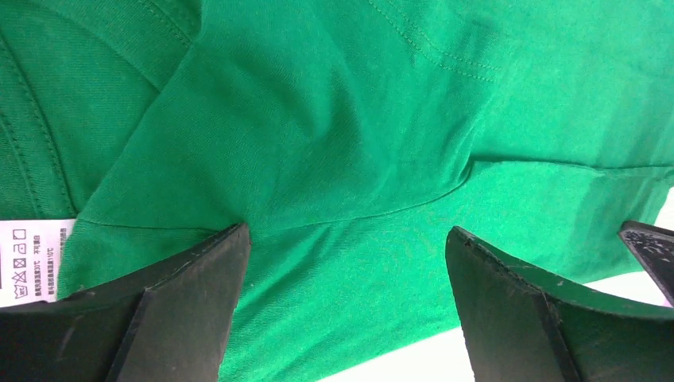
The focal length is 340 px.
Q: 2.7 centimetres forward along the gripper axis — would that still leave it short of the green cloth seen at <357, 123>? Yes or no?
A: Yes
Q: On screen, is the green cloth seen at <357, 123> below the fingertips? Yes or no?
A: No
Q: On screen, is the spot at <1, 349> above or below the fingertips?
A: Below
